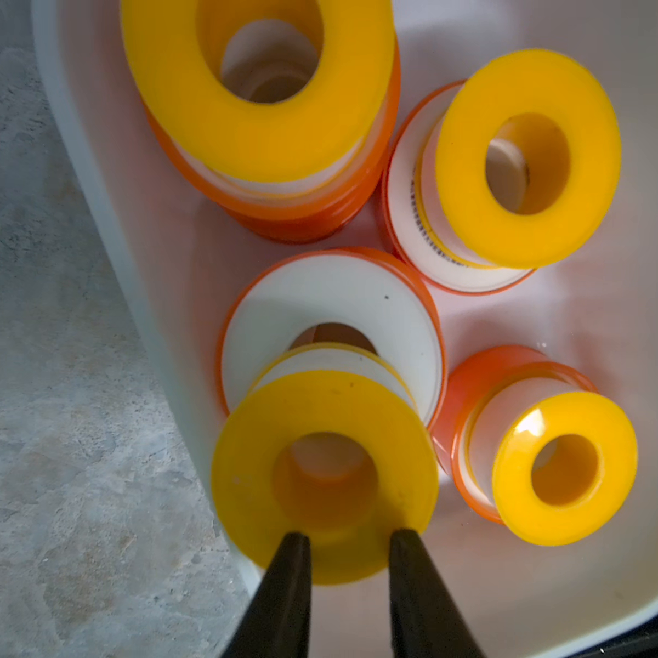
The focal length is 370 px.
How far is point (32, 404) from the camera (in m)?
0.16
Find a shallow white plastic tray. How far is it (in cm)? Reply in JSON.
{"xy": [622, 311], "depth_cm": 15.2}
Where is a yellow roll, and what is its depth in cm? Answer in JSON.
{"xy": [260, 142], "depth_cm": 8.6}
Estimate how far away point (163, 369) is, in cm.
10.0
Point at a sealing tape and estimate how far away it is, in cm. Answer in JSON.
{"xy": [520, 401], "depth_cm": 13.8}
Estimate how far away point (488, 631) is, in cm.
13.9
